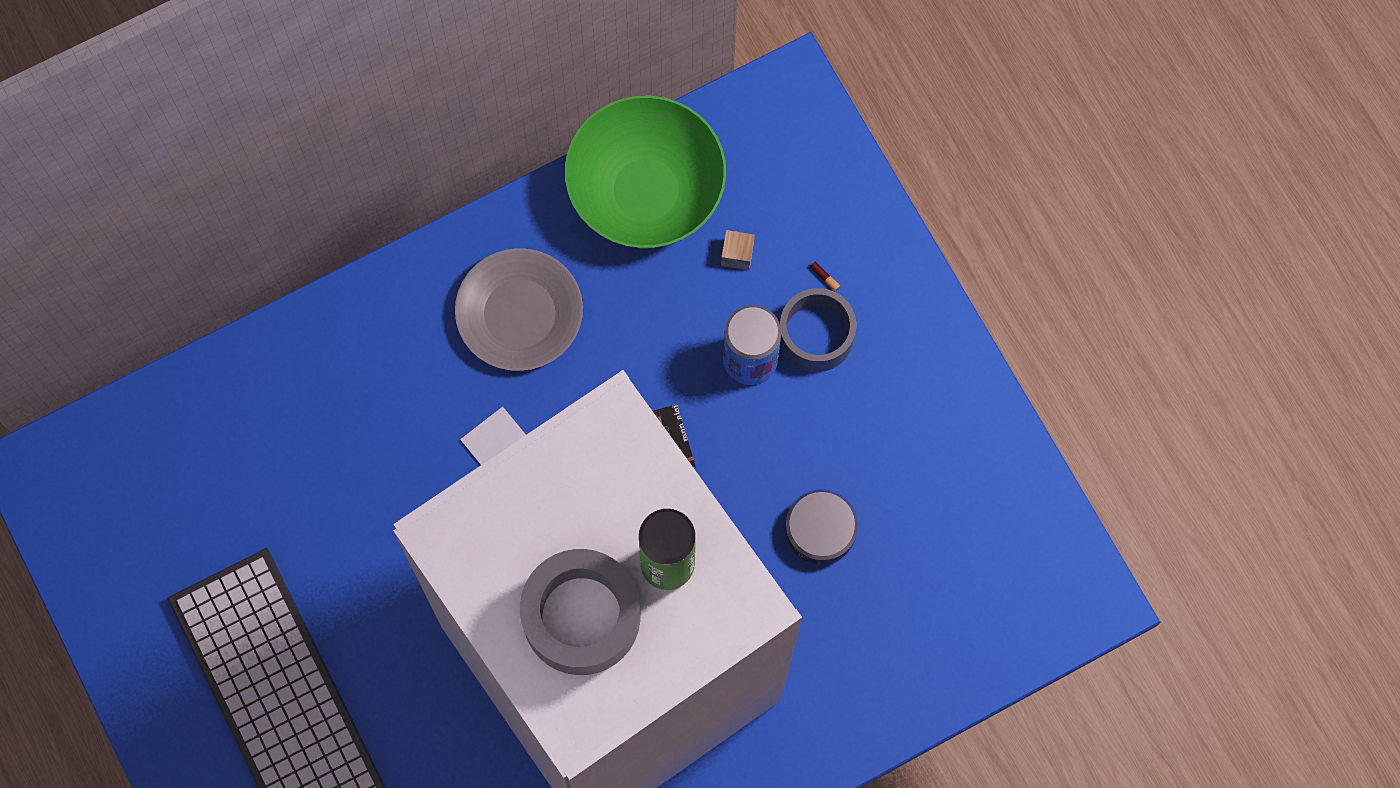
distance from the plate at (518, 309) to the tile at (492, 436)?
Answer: 0.5 feet
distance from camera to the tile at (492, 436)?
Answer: 10.3 feet
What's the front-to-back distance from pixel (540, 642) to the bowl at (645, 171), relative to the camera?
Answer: 2.4 feet
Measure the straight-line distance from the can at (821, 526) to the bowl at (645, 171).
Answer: 1.6 feet
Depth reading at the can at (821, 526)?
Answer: 10.1 feet
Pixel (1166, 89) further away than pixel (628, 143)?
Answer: yes
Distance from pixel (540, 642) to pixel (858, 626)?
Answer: 2.3 feet
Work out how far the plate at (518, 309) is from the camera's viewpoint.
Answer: 10.5 feet
